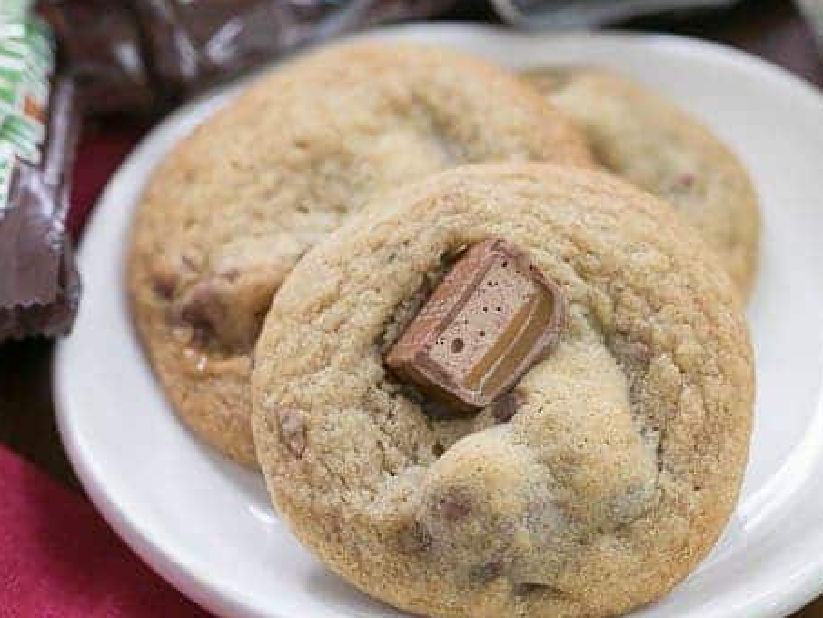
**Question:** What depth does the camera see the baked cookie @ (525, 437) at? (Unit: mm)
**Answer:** 383

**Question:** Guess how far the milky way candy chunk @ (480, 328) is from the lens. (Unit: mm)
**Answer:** 384

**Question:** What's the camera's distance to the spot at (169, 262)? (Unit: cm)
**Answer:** 43.4

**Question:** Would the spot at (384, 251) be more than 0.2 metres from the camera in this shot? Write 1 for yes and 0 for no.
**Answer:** 1

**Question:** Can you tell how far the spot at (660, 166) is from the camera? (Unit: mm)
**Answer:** 444

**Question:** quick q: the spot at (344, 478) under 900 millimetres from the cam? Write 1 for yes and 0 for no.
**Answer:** 1

